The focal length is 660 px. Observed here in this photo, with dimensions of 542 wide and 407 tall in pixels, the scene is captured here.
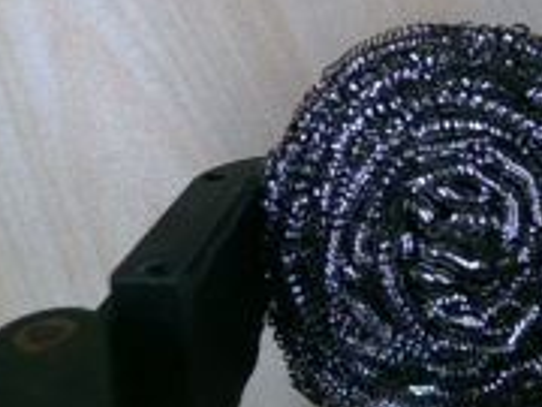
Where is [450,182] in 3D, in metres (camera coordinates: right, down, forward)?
(0.019, -0.002, 0.069)

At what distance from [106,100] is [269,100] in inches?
1.18

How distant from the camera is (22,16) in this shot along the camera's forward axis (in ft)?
0.423

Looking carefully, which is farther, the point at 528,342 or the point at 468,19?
the point at 468,19

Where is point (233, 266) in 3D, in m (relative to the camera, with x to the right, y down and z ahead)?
(-0.004, 0.007, 0.076)

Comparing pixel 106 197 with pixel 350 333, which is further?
pixel 106 197

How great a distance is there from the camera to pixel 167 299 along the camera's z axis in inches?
2.59

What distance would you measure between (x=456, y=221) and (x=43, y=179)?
0.086 m

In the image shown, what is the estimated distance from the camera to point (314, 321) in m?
0.076

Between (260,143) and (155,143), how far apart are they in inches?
0.76

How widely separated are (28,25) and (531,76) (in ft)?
0.317

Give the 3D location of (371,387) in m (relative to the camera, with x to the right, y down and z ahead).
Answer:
(0.012, 0.021, 0.074)

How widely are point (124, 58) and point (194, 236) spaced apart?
0.063 meters

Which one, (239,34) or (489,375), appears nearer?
(489,375)

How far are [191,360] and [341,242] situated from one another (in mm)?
19

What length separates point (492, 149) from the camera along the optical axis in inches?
2.67

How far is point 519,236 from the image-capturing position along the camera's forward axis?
6.7 centimetres

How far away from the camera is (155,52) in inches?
4.92

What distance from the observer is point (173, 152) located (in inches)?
4.93

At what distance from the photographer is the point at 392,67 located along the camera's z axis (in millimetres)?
72

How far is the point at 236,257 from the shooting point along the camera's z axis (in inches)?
3.04
